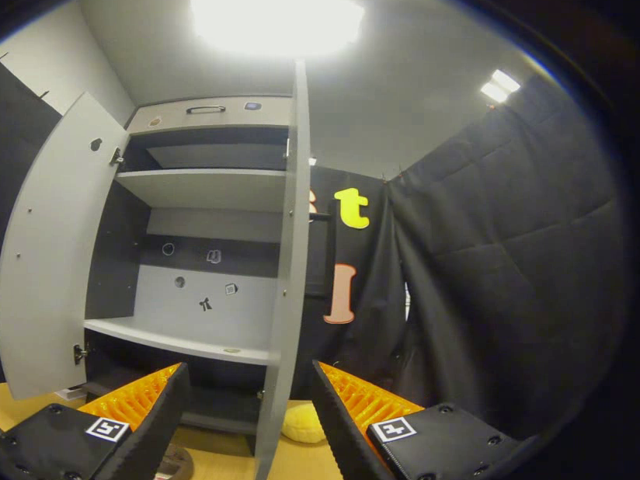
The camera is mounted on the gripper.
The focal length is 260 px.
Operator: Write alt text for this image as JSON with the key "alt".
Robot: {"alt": "Wide-angle view from a gripper of an open grey cabinet beside black curtains, under a bright ceiling light"}
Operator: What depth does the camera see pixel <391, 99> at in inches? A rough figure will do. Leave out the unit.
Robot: 49
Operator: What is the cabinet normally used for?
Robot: It is used for storing things on shelves behind doors.
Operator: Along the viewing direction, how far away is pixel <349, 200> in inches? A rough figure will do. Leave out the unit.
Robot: 54
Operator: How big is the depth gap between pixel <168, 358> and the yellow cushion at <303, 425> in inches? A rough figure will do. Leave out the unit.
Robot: 4
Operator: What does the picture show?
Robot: A gripper with orange finger pads faces an open grey cabinet with nearly bare shelves, next to black curtains with colourful letters on them.
